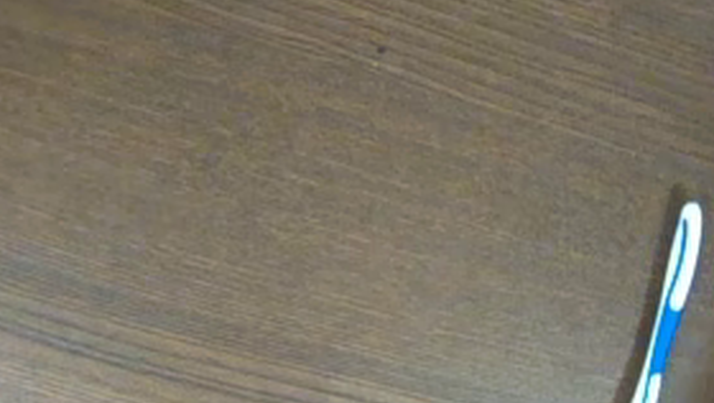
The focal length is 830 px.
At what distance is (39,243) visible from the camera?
14.73 inches

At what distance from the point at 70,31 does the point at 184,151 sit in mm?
75

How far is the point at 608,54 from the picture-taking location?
388mm

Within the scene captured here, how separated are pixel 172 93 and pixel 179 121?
13 millimetres

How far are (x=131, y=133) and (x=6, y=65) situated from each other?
0.213ft

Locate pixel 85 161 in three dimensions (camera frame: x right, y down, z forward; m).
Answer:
(-0.125, -0.018, 0.374)

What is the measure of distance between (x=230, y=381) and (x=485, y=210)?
14.3cm

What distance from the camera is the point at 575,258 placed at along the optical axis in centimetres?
39.2

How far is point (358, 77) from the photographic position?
0.38 m

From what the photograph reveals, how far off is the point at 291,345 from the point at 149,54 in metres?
0.15

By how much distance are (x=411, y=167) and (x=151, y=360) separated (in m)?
0.15

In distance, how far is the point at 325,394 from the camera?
387mm

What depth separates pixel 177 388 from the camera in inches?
15.06

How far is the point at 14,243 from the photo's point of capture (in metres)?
0.37

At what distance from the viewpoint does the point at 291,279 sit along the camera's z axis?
0.38 m

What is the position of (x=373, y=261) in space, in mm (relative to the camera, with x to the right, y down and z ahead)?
(7, 28, 385)

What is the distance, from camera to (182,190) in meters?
0.38

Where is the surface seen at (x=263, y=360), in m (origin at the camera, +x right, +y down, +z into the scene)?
(-0.044, 0.074, 0.384)
